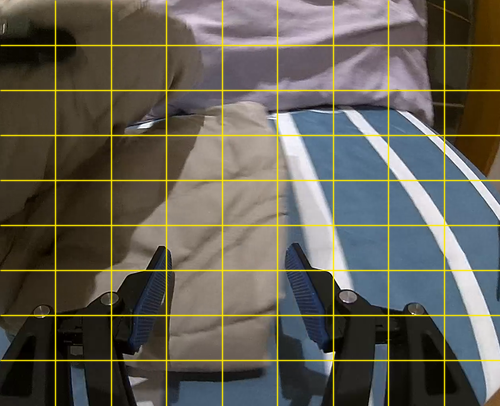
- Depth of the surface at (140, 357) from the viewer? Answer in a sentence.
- The surface at (140, 357) appears at a camera distance of 9.8 centimeters.
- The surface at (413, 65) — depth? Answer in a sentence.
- Looking through the camera, the surface at (413, 65) is about 39.6 centimeters away.
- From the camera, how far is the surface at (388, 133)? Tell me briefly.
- The camera depth at the surface at (388, 133) is 33.3 centimeters.
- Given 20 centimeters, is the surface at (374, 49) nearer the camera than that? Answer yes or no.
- no
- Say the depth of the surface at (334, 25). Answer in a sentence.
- The distance between the lens and the surface at (334, 25) is 33.9 centimeters.
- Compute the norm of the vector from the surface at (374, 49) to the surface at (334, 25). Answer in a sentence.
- The actual distance between the surface at (374, 49) and the surface at (334, 25) is close to 9.5 centimeters.
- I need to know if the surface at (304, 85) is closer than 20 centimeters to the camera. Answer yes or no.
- no
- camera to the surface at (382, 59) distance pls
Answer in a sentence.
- The z-distance from the camera to the surface at (382, 59) is 37.6 centimeters.
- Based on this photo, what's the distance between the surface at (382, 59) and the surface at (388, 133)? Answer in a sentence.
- The estimated distance from the surface at (388, 133) to the surface at (382, 59) is 18.5 centimeters.
